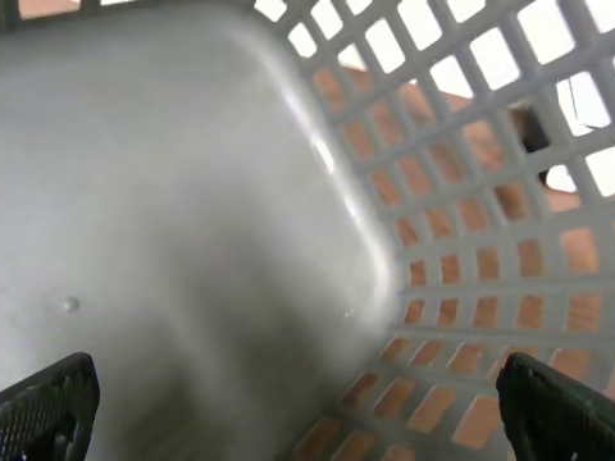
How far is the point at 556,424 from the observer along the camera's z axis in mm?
71

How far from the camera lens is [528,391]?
0.262ft

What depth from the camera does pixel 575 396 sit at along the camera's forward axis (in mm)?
70

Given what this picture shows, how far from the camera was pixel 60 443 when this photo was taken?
83 mm

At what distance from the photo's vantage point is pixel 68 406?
0.084 meters

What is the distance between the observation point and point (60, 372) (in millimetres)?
82
